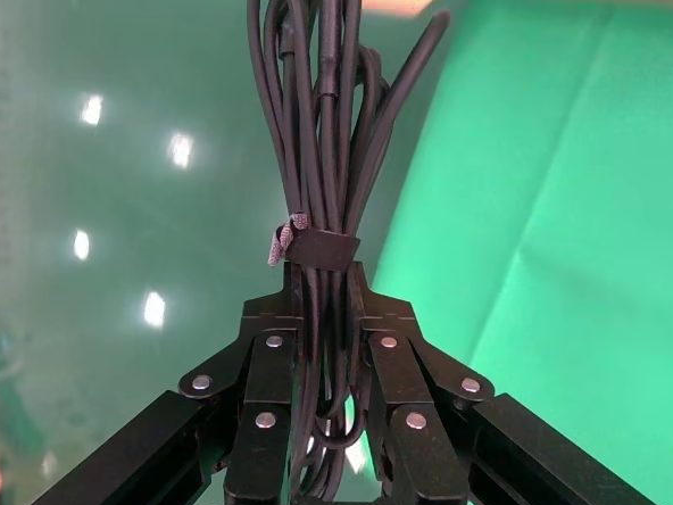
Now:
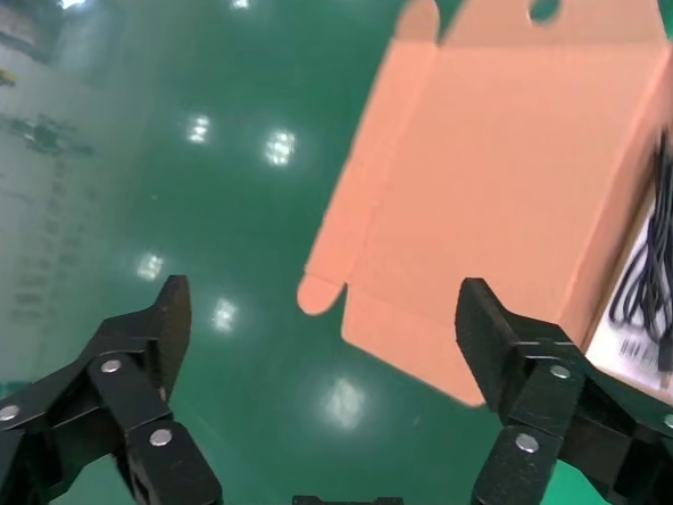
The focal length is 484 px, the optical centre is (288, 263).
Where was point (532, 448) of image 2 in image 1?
on the gripper
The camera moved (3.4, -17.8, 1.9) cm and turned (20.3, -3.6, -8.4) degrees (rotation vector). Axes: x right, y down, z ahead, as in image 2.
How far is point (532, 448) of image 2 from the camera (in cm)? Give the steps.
Same point in image 1: it moves with the camera, so can't triangulate
Depth ≈ 8.7 cm
